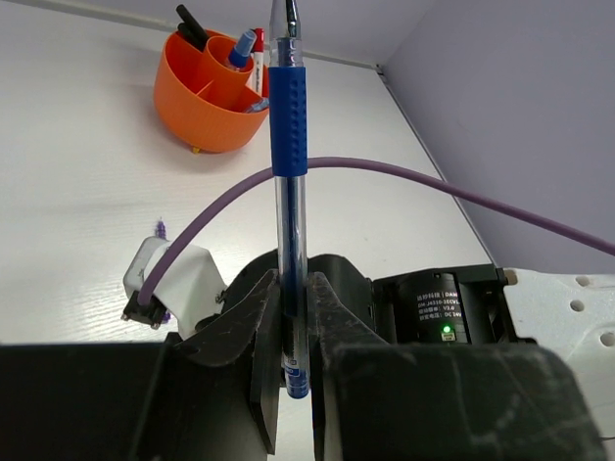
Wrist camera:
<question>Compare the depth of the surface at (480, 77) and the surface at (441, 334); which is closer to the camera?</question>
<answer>surface at (441, 334)</answer>
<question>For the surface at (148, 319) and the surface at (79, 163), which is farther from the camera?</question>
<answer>surface at (79, 163)</answer>
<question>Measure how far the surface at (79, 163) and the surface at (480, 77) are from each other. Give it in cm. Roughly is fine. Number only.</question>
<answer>76</answer>
